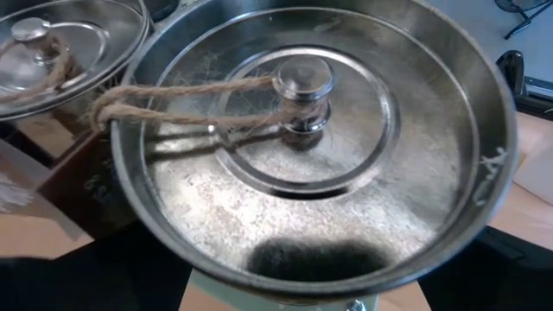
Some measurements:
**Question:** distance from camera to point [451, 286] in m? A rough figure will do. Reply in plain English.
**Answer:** 0.07 meters from the camera.

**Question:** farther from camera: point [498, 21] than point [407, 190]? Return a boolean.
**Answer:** True

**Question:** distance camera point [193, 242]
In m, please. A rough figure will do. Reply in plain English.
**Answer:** 0.07 meters from the camera.

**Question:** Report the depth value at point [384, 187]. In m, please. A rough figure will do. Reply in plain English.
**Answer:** 0.08 meters or so.

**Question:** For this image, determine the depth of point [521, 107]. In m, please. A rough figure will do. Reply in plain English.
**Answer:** That's 0.36 meters.

